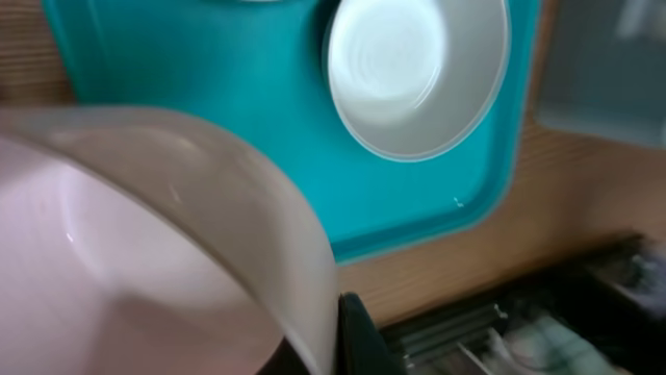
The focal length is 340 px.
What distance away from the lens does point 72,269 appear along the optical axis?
102mm

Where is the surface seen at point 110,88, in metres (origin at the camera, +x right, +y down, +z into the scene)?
(-0.123, -0.056, 0.185)

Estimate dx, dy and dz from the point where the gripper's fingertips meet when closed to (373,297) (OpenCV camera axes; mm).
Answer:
(39, 71, 229)

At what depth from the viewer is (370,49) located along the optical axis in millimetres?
225

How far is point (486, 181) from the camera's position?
0.312 m

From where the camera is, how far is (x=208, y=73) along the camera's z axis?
0.659 feet

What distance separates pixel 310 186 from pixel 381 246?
83mm

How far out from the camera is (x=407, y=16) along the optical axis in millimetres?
223

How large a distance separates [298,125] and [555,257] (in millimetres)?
367

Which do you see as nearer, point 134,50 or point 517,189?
point 134,50

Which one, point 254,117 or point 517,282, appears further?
point 517,282

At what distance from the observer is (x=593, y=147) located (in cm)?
35.5

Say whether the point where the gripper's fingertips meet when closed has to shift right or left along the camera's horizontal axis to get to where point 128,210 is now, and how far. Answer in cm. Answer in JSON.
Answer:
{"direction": "left", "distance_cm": 6.5}

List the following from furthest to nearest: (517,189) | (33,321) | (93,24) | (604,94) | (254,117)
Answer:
(517,189) → (604,94) → (254,117) → (93,24) → (33,321)

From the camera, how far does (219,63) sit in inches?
7.90

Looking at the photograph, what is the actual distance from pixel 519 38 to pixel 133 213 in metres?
0.284

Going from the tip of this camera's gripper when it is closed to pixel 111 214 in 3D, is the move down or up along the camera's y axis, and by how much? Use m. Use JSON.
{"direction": "up", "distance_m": 0.026}

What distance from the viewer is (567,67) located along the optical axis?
0.892 feet

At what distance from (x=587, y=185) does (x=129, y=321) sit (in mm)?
444

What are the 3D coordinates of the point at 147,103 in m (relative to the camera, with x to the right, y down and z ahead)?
(-0.109, -0.050, 0.196)

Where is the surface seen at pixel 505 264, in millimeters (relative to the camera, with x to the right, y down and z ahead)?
(192, 84, 377)

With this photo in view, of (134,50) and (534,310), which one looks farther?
(534,310)

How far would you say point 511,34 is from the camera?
0.850 feet

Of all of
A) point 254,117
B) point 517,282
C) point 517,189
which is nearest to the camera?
point 254,117

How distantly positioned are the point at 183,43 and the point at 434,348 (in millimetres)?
360

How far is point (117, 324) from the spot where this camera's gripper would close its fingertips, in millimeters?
75

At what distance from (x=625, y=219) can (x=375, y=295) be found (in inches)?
14.18
